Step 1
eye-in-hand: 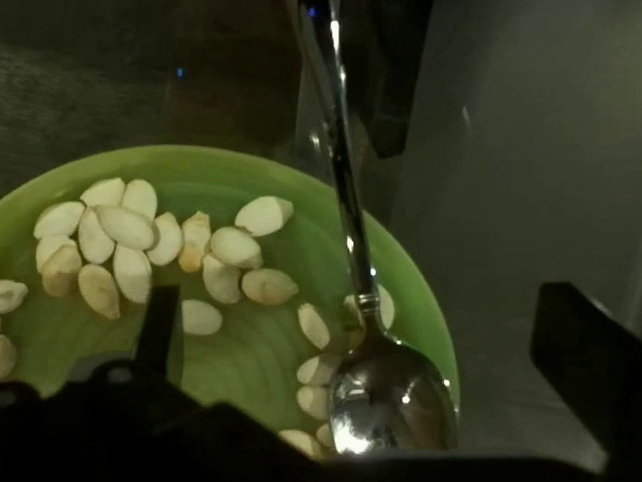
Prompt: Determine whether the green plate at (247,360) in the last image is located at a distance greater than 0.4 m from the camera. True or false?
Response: False

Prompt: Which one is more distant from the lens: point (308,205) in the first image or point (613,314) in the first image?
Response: point (613,314) in the first image

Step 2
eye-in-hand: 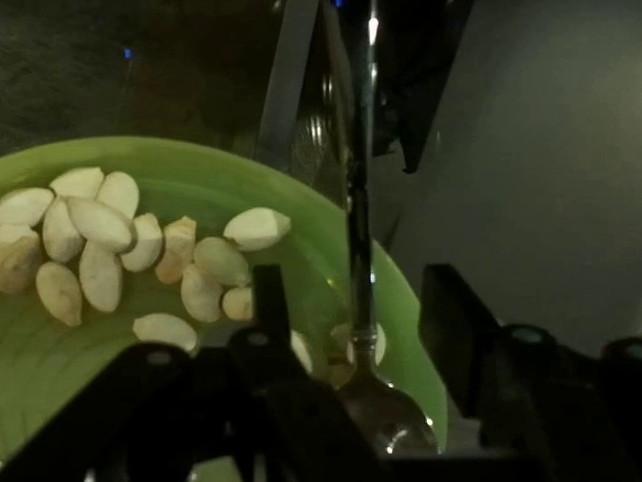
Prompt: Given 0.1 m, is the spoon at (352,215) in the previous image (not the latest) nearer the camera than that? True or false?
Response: False

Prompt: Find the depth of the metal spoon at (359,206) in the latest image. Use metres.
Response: 0.175

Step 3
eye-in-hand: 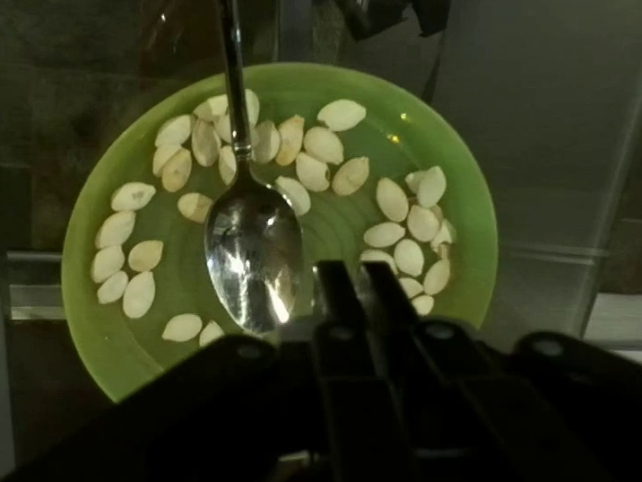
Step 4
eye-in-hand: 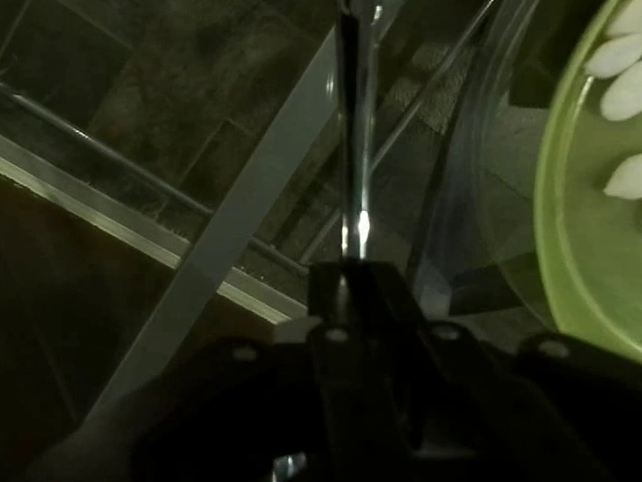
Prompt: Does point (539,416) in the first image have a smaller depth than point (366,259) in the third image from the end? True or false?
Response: False

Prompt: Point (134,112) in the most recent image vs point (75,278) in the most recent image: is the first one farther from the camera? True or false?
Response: True

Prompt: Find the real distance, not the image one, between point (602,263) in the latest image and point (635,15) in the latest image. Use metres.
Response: 0.076

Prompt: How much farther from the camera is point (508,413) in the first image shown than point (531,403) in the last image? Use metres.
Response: 0.156

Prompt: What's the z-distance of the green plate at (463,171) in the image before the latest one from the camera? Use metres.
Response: 0.278

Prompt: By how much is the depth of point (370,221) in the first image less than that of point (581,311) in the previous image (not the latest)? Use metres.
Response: 0.141

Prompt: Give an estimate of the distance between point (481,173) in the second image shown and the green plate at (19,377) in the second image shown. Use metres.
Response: 0.157

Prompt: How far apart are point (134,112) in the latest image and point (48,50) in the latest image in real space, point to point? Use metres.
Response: 0.141

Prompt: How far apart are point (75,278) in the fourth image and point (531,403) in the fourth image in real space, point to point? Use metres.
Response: 0.681

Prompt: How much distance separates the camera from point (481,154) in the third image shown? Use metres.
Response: 0.305

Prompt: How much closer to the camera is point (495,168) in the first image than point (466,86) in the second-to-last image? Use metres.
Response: 0.056

